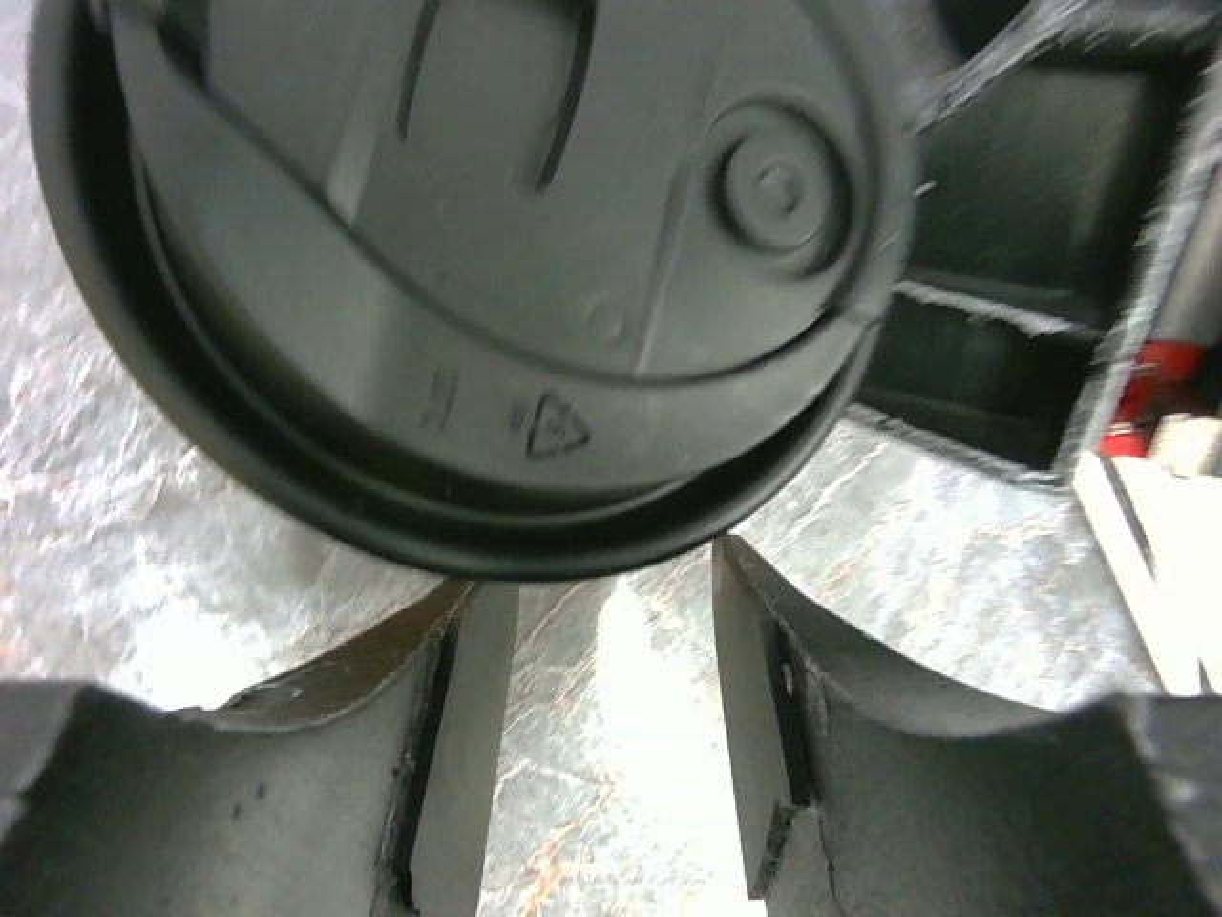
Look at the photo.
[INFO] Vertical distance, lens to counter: 0.166 m
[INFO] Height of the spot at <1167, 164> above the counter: 0.102 m
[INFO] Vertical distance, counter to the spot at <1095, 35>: 0.099 m
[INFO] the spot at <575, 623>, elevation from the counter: 0.000 m
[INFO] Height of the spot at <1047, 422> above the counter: 0.082 m
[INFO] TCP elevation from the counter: 0.025 m
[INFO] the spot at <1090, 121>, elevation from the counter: 0.093 m
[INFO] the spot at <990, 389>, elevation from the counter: 0.075 m
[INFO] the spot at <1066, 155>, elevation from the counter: 0.090 m
